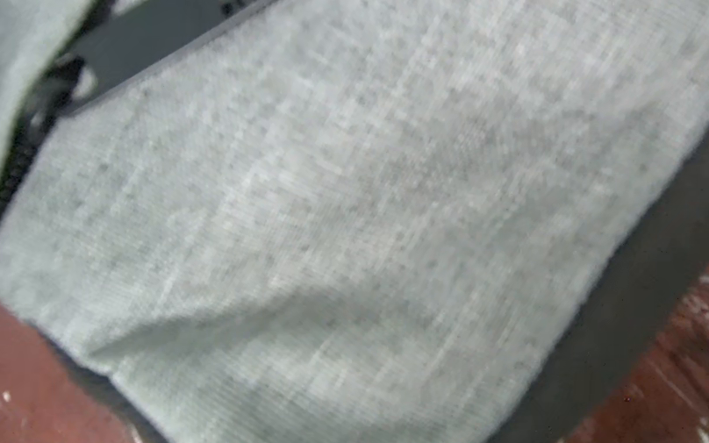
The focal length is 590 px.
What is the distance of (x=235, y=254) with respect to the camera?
9.8 centimetres

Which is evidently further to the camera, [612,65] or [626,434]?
[626,434]

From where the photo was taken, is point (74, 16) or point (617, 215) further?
point (74, 16)

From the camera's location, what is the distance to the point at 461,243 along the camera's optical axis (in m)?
0.09

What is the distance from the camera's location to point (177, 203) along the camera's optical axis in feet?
0.33

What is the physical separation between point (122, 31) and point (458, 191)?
0.06m

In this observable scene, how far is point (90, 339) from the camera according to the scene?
0.11m

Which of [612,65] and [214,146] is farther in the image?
[214,146]

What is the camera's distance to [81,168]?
0.11 metres

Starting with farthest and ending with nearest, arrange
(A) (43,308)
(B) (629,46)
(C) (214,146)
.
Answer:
1. (A) (43,308)
2. (C) (214,146)
3. (B) (629,46)

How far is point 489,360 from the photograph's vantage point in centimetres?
8.8

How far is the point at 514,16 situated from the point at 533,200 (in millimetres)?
24

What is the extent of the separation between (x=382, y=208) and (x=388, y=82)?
0.056 ft

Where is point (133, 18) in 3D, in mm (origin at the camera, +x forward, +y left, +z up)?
(98, 32, 29)

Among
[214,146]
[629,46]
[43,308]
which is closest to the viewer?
[629,46]

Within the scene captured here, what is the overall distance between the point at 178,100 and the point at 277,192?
20 millimetres

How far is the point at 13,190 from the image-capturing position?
0.12 m

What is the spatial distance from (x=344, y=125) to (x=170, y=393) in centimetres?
4.7

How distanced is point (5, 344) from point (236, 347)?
0.09 m

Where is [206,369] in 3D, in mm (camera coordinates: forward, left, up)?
(102, 21, -21)

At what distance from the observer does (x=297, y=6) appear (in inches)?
3.44

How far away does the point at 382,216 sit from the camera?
0.09m

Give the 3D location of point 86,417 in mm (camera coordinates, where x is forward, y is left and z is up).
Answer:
(155, 56, -40)
